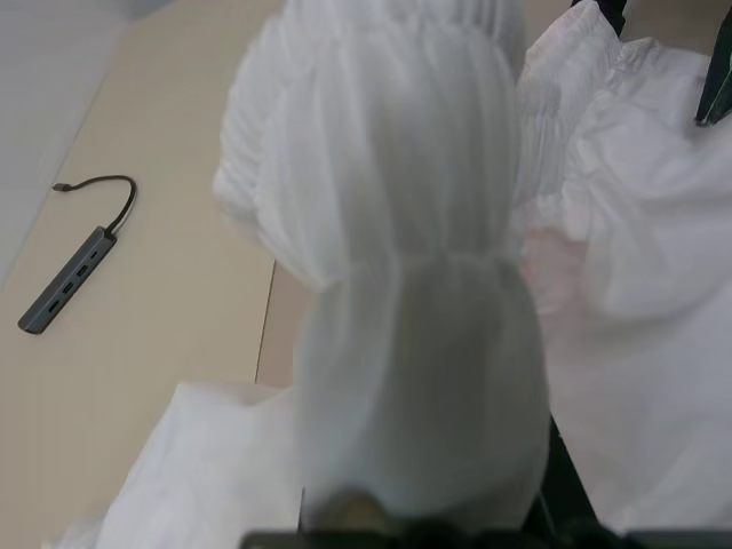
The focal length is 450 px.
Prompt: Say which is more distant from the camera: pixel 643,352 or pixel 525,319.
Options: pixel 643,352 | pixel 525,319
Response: pixel 643,352

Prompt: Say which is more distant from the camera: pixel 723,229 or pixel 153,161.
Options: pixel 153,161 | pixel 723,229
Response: pixel 153,161

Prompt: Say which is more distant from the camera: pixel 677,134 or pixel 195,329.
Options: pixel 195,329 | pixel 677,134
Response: pixel 195,329

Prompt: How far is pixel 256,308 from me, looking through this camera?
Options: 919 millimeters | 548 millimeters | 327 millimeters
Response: 327 millimeters

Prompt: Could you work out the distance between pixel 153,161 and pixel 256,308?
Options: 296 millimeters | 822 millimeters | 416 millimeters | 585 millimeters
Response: 296 millimeters

